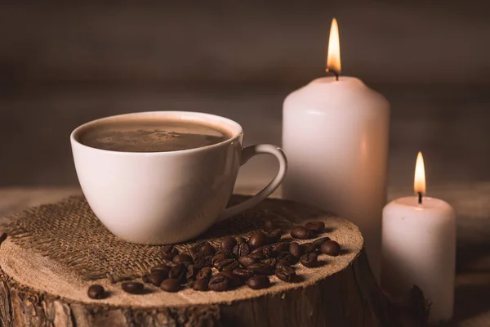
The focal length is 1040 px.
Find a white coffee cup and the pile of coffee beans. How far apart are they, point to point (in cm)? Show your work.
White coffee cup: pixel (167, 181), depth ≈ 55.2 cm
Pile of coffee beans: pixel (235, 262), depth ≈ 55.0 cm
Difference in the image plane ≈ 5.6 cm
Depth difference = 55.2 − 55.0 = 0.2 cm
Straight-line distance = √(difference in the image plane² + depth difference²) = √(5.6² + 0.2²) = 5.6 cm
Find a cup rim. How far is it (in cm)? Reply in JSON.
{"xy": [166, 114], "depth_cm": 62.7}
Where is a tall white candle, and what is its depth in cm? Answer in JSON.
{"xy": [339, 150], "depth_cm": 65.3}
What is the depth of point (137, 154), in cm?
54.6
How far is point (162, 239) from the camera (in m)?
0.576
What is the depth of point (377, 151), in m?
0.661
